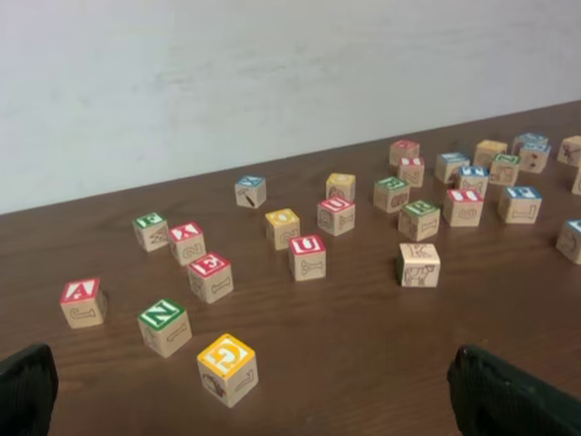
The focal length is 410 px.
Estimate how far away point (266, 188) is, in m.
0.56
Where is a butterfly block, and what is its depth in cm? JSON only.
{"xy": [85, 303], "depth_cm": 34.4}
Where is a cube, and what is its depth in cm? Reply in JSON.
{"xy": [164, 324], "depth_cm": 30.9}
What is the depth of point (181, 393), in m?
0.29
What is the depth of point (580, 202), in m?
0.46
